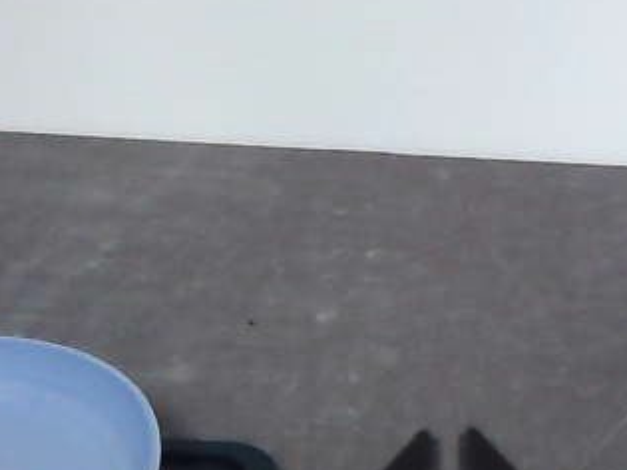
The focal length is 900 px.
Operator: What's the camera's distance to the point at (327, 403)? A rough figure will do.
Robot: 43cm
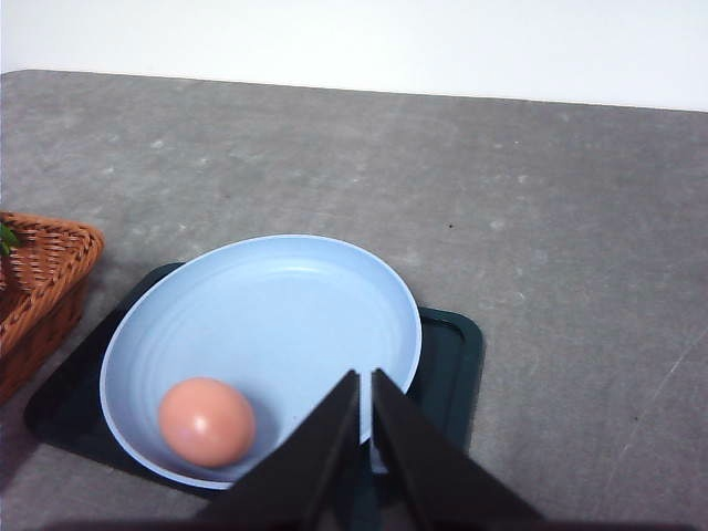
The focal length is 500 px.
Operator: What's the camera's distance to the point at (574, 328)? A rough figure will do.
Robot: 35cm
